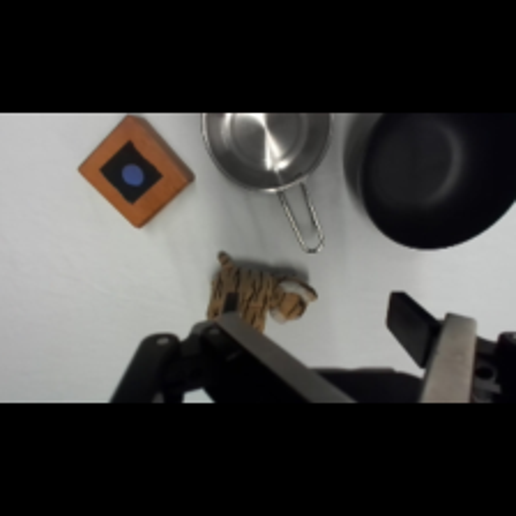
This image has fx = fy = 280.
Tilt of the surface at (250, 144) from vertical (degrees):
88 deg
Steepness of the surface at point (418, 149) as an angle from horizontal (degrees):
2 deg
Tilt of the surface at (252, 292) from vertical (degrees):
59 deg
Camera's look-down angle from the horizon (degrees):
71 deg
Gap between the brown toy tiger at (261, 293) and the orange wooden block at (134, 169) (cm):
9.0 centimetres
